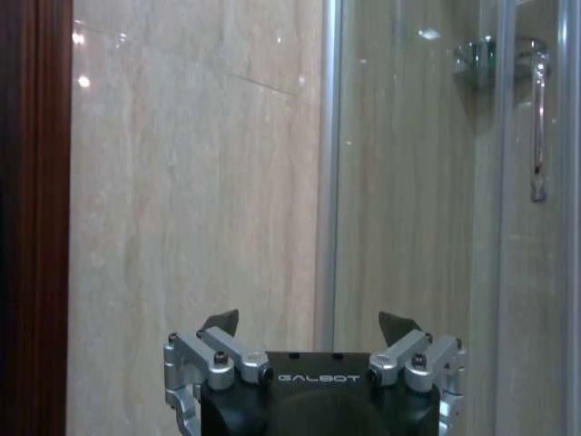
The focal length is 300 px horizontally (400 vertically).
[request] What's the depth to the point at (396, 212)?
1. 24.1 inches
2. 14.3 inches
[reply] 1. 24.1 inches
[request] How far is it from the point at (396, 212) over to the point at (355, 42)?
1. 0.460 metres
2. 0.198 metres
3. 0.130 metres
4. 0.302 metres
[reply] 4. 0.302 metres
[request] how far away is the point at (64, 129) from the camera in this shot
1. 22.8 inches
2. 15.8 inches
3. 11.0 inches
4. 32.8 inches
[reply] 2. 15.8 inches
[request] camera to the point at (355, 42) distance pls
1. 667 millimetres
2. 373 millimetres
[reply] 1. 667 millimetres
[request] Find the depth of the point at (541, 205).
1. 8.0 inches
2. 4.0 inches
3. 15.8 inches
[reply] 3. 15.8 inches
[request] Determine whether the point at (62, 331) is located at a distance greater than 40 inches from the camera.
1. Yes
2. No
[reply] 2. No
